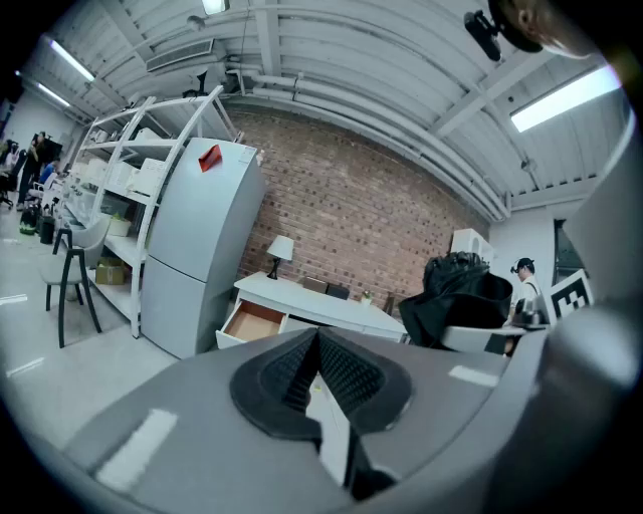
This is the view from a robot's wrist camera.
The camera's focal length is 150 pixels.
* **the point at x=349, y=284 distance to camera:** 152 centimeters
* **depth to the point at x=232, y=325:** 79 centimeters
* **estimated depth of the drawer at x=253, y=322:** 89 centimeters
